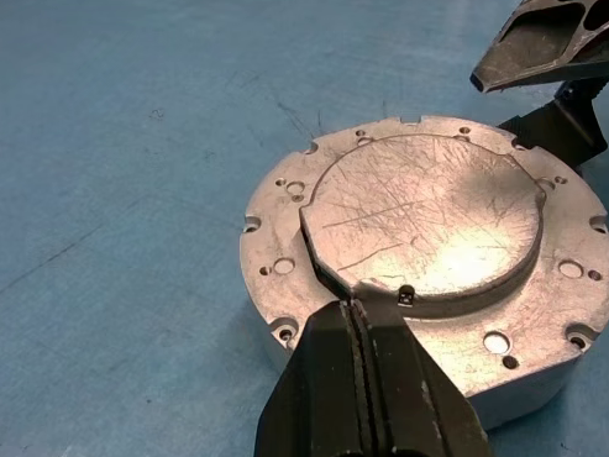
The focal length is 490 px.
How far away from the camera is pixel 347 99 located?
0.799 feet

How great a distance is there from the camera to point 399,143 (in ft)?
0.44

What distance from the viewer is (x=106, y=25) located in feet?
0.97

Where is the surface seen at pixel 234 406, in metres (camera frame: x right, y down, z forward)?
(-0.019, 0.049, 0.131)

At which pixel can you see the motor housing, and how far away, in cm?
(435, 276), 10.5 cm

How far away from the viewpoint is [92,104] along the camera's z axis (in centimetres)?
24.2

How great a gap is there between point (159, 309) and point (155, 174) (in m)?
0.07

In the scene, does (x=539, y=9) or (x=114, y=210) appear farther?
(x=114, y=210)

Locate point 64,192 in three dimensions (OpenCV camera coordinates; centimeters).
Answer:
(-9.8, -1.5, 20.0)

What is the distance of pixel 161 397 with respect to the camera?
13.4 centimetres

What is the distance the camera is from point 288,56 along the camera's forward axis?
0.27 meters

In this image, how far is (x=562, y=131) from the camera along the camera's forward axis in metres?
0.17

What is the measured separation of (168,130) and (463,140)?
141mm

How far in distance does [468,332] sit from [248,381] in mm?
64

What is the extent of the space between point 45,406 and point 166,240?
67mm

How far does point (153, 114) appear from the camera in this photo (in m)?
0.24

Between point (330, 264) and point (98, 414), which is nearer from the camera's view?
point (330, 264)

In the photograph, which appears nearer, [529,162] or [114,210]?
[529,162]
